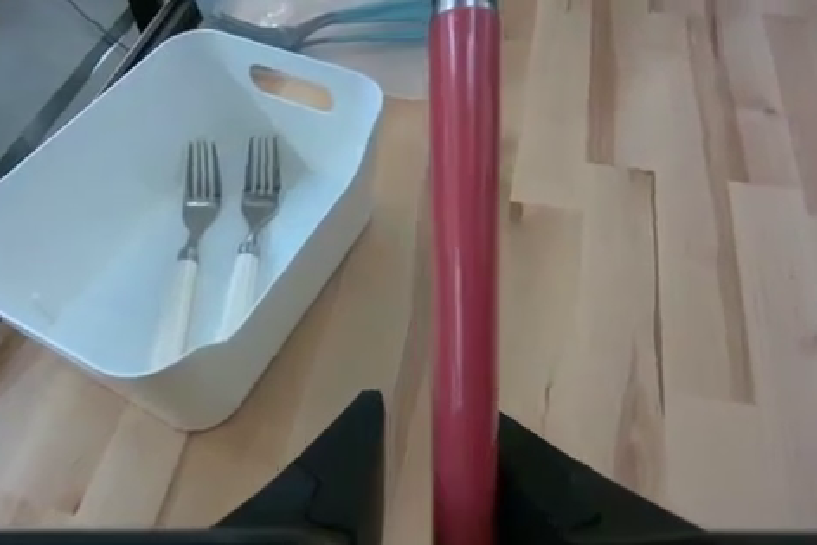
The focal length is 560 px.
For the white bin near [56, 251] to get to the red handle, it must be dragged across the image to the right.
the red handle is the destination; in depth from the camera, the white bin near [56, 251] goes closer
